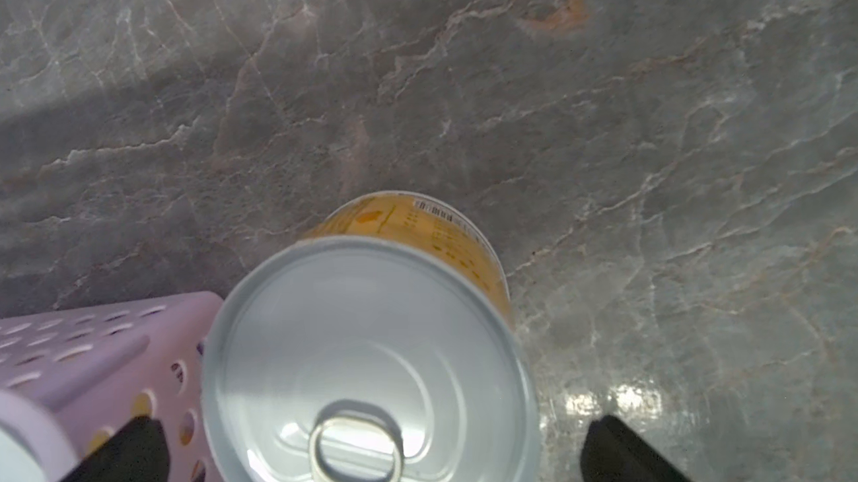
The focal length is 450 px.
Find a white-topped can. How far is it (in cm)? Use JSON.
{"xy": [373, 408], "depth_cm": 9.7}
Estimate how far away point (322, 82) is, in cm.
15.0
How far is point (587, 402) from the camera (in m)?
0.147
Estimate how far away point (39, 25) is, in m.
0.169
